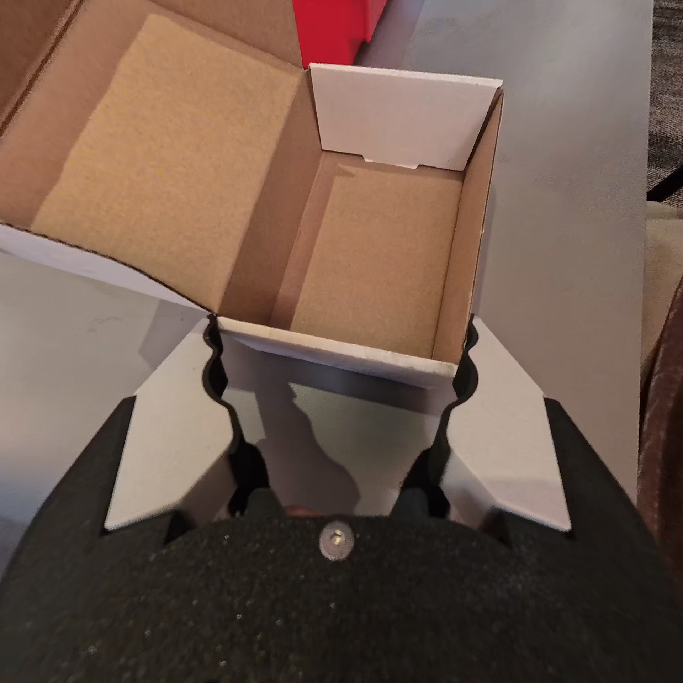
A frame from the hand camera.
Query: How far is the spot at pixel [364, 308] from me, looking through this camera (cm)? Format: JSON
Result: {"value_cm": 18}
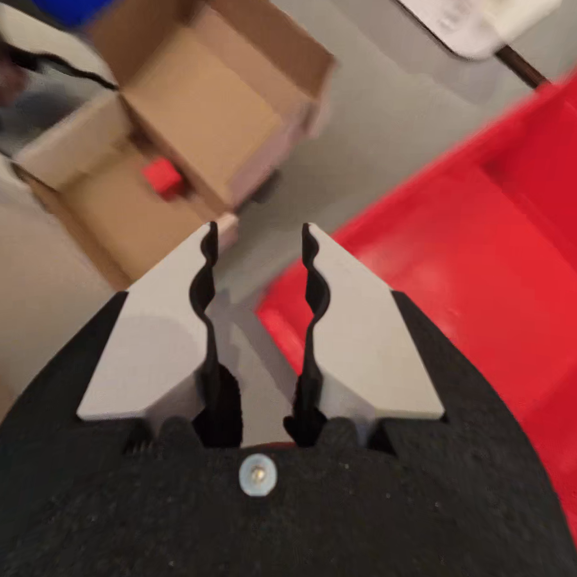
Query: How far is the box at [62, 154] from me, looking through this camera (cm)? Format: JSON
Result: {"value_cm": 25}
